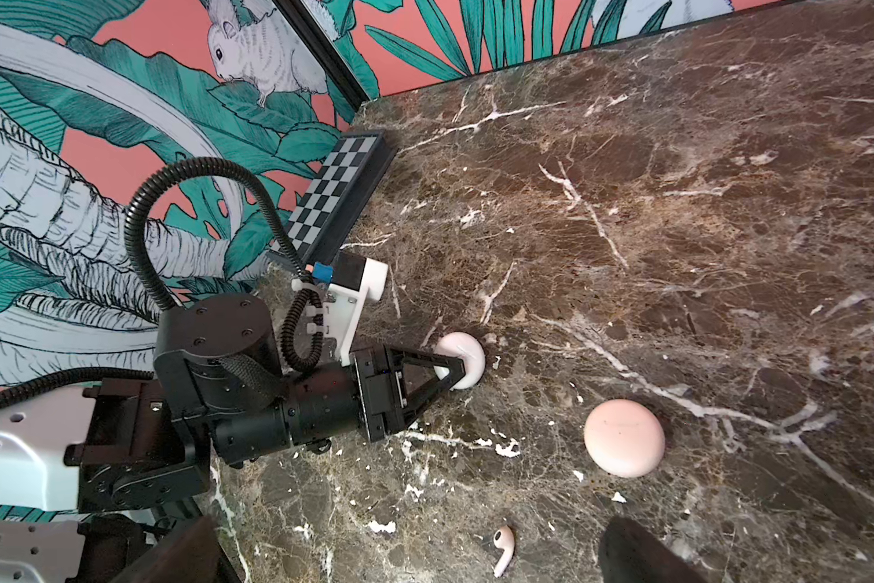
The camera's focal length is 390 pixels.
**Question:** Would swinging the camera left bring the pink round puck closer to the middle of the image?
**Answer:** no

**Question:** Should a hand pushing the pink round puck toward the gripper rest on its left side, camera's view?
**Answer:** no

**Question:** If this photo were flipped horizontally, would the tiny whitish plastic earbud at (504,536) appear on the right or left side of the gripper?
**Answer:** left

